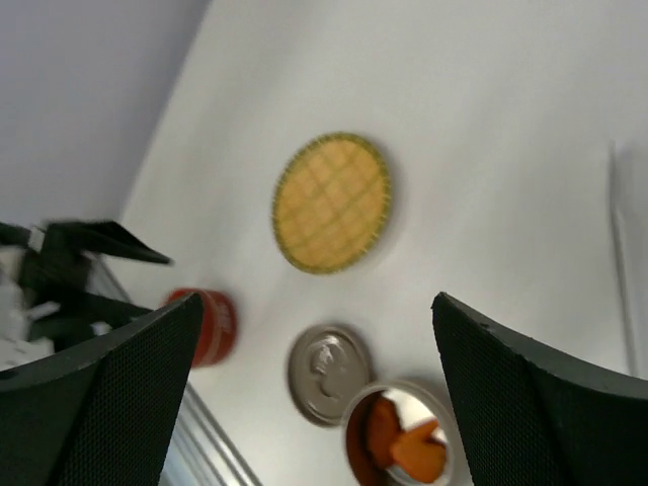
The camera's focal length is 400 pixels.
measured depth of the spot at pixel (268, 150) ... 59.2 centimetres
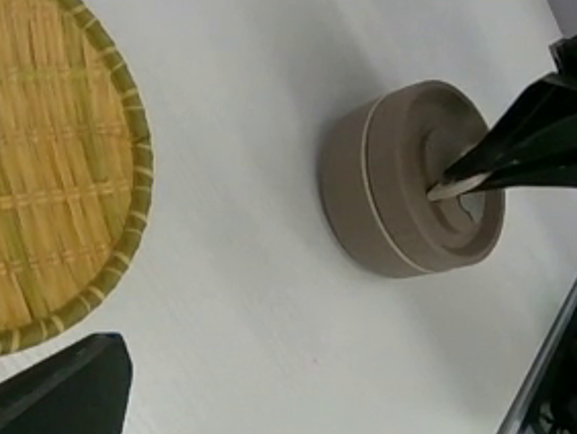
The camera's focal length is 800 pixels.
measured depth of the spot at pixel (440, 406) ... 53.2 centimetres
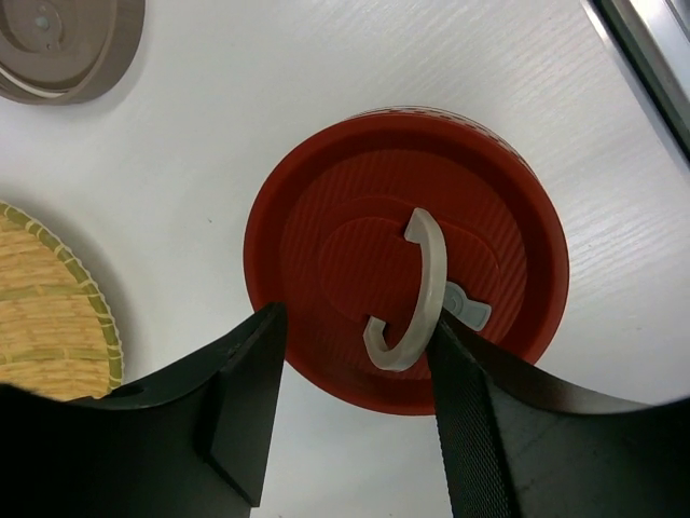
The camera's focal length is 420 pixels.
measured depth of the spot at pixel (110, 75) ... 21.0 centimetres
